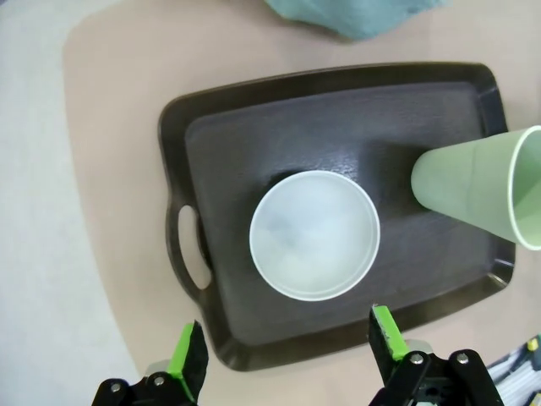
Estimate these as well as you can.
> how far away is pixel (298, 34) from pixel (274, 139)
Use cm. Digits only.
12.0
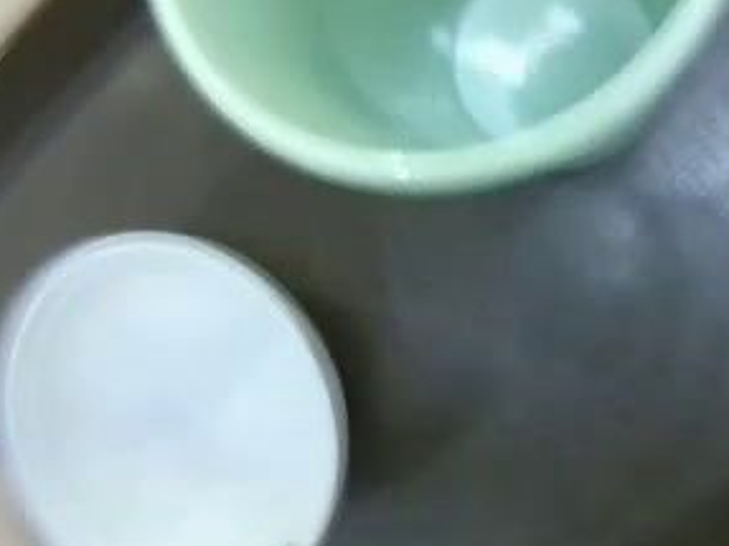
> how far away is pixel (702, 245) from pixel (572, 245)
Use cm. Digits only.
4.0
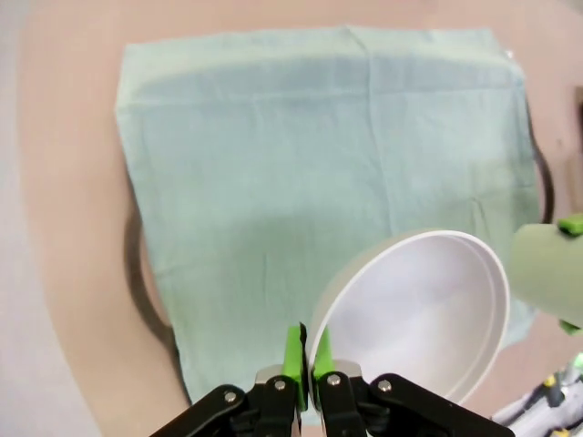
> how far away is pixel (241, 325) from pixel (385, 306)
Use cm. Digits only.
13.5
